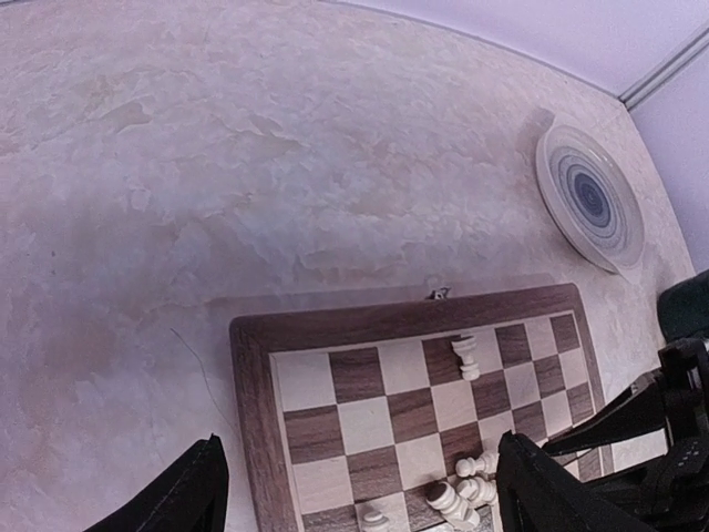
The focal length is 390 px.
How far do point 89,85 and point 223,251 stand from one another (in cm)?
19.4

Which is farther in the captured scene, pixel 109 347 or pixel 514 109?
pixel 514 109

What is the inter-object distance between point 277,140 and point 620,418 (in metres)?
0.293

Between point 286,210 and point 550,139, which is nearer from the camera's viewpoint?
point 286,210

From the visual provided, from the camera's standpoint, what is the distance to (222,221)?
0.251 metres

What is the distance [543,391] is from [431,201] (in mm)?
176

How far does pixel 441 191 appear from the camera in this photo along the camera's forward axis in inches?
12.80

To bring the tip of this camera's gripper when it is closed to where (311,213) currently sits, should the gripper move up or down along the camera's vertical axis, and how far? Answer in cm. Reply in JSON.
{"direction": "up", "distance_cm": 8.8}

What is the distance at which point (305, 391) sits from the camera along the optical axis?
8.16 inches

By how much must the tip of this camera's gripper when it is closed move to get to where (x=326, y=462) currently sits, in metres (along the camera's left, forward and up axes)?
(0.018, 0.102, -0.057)

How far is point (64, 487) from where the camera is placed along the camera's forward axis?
15.9cm

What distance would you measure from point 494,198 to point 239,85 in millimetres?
248

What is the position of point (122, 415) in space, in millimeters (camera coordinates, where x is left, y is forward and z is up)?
(136, 188, -86)

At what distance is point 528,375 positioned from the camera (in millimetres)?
261

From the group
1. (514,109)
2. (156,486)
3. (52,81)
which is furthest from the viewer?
(514,109)

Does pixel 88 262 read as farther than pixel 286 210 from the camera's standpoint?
No

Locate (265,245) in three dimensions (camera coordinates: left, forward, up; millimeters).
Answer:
(60, 256, 14)

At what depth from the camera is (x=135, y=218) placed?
0.755 ft

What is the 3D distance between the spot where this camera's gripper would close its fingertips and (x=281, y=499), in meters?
0.120

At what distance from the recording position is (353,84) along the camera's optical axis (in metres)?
0.338

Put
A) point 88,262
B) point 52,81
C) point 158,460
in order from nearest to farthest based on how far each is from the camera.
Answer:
point 158,460, point 88,262, point 52,81

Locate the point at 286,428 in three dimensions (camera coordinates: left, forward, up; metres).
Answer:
(0.038, 0.196, -0.087)

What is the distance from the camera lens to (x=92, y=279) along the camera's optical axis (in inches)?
8.17

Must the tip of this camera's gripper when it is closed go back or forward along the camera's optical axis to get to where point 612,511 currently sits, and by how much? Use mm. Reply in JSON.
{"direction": "back", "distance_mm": 43}

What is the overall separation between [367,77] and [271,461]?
0.333 meters

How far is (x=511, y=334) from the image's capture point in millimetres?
268

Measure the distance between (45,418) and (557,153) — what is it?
20.67 inches
